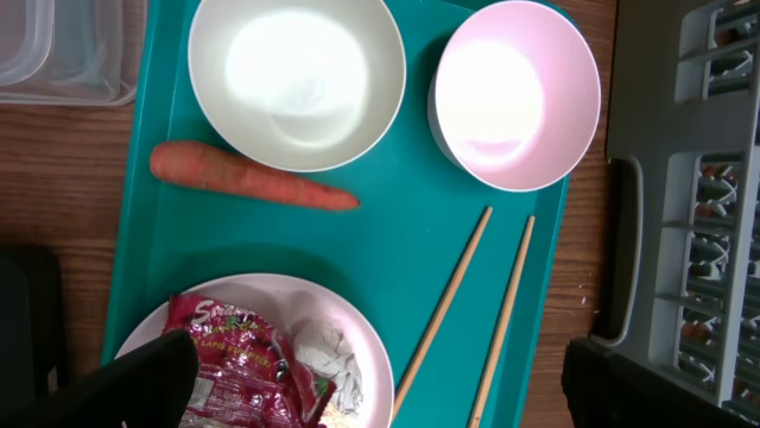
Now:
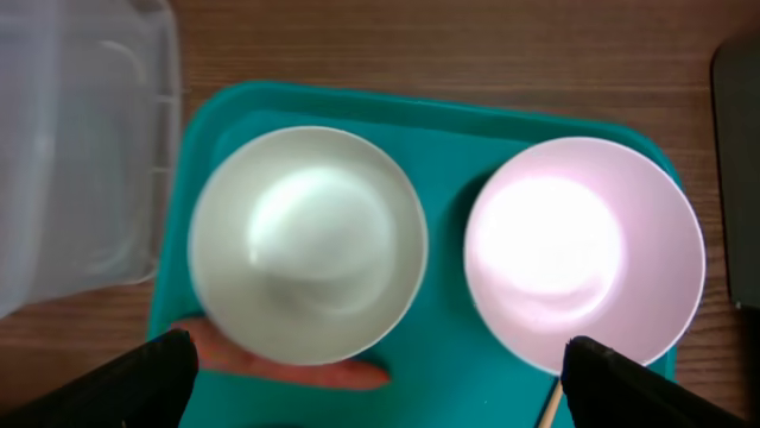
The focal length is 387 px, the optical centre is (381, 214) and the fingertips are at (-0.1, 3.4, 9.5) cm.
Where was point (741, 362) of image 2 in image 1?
[605, 201]
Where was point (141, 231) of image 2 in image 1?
[111, 53]
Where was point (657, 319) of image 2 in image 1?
[562, 155]
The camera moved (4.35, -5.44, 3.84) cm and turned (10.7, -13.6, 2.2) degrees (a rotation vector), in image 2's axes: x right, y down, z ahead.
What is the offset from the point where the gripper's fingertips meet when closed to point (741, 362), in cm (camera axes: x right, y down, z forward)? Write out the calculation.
In image 1: (605, 201)
Lens distortion: small
Corrected for the turn = (605, 201) rotated by (-10.7, 13.6, -2.2) degrees = (754, 266)
Parallax in y = 266 - 362 = -96 px
Pixels from centre = 266 - 214 = 52 px
Depth = (focal length × move down - pixels from centre × move ahead) / parallax = (387 × (-5.44) - 52 × 3.84) / (-96) = (-2105.28 - 199.68) / (-96) = -2304.96 / (-96) = 24.0 cm
Right of the camera ≈ 22.6 cm
Down from the camera ≈ 9.3 cm
Offset = (right, down, depth) - fingertips = (22.6, 9.3, 24.0) - (-0.1, 3.4, 9.5) = (22.7, 5.9, 14.5) cm
If I closed now, would that point be between the fingertips? no
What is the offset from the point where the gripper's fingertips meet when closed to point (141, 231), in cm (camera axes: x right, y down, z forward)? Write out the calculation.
In image 1: (111, 53)
Lens distortion: small
Corrected for the turn = (111, 53) rotated by (-10.7, 13.6, -2.2) degrees = (236, 153)
Parallax in x = 236 - 141 = 95 px
Pixels from centre = 236 - 381 = -145 px
Depth = (focal length × move right - pixels from centre × move ahead) / parallax = (387 × 4.35 - (-145) × 3.84) / 95 = (1683.45 - (-556.8)) / 95 = 2240.25 / 95 = 23.6 cm
Right of the camera = (x - centre x) × depth / focal length = (141 - 381) × 23.6 / 387 = -14.6 cm
Down from the camera = (y - centre y) × depth / focal length = (231 - 214) × 23.6 / 387 = 1.0 cm
Offset = (right, down, depth) - fingertips = (-14.6, 1.0, 23.6) - (-0.1, 3.4, 9.5) = (-14.5, -2.4, 14.1) cm
If I closed now, would that point be between the fingertips? no
